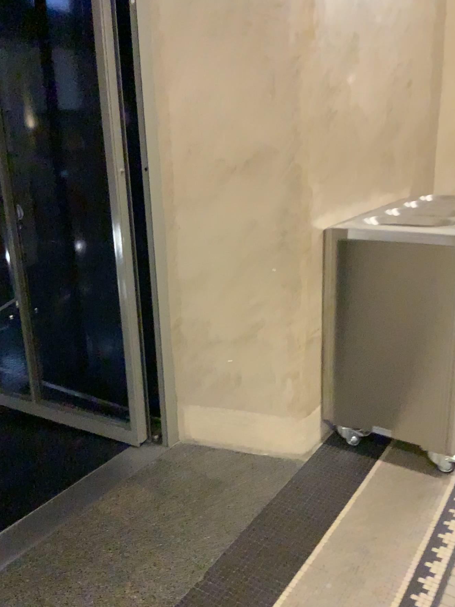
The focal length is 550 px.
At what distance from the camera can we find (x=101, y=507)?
215 centimetres

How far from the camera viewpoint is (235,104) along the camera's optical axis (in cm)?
208

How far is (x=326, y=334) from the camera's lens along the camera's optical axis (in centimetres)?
233

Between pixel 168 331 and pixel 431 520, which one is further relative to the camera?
pixel 168 331

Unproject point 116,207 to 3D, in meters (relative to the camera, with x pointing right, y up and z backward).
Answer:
(-0.46, 0.39, -2.26)

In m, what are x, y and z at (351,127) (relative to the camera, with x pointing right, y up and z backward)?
(0.53, 0.75, -2.35)

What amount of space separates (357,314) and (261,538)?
0.96 m

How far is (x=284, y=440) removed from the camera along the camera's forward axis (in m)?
2.45

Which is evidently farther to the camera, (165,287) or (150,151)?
(165,287)

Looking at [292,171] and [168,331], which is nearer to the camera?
[292,171]

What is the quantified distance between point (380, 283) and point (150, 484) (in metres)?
1.25

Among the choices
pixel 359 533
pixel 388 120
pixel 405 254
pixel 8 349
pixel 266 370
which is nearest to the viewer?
pixel 359 533

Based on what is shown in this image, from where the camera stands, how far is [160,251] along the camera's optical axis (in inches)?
92.1

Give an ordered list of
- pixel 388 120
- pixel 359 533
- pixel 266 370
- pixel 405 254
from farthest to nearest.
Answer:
pixel 388 120
pixel 266 370
pixel 405 254
pixel 359 533

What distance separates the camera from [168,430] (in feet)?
8.60

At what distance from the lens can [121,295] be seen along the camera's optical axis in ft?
7.86

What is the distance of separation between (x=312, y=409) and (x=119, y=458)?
0.89 meters

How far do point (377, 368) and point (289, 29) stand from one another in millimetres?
1359

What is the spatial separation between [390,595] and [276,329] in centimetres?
103

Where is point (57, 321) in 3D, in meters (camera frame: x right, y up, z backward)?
(-0.86, -0.09, -2.78)

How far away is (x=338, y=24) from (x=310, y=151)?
0.50m

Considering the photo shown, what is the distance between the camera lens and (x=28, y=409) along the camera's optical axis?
9.57ft

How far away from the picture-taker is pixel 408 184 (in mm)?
3126
